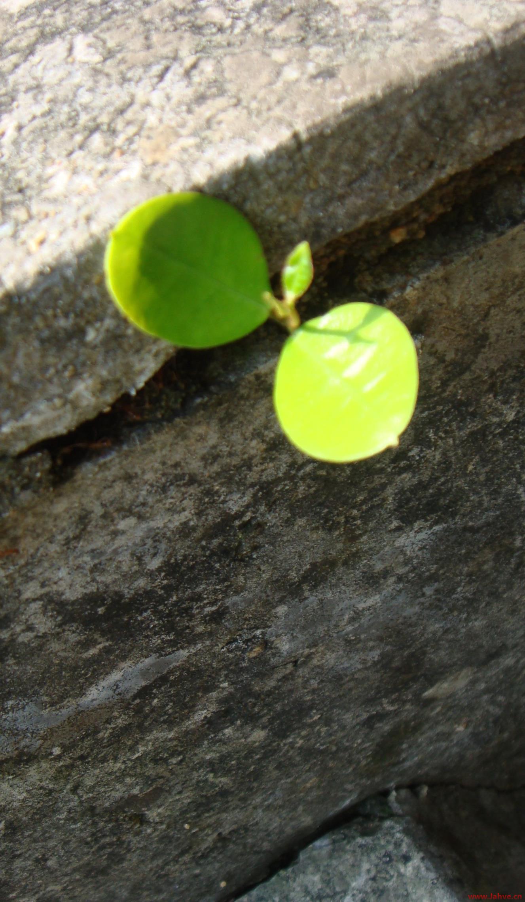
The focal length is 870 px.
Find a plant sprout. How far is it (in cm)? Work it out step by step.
Position in the image: (234, 297)
Opposite edges: (121, 221), (407, 424)
Size in the image = sqrt((407 - 121)**2 + (424 - 221)**2) = 351 px
Real size ~ 5.3 cm
Depth = focal length * real size / size in the image = 870 * 5.3 / 351 = 13.1 cm
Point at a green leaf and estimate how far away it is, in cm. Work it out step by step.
Position in the image: (187, 271)
Opposite edges: (113, 229), (266, 316)
Size in the image = sqrt((266 - 113)**2 + (316 - 229)**2) = 176 px
Real size ~ 2.6 cm
Depth = focal length * real size / size in the image = 870 * 2.6 / 176 = 12.9 cm
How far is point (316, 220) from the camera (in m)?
0.14
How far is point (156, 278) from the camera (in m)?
0.13
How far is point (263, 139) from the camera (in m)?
0.13
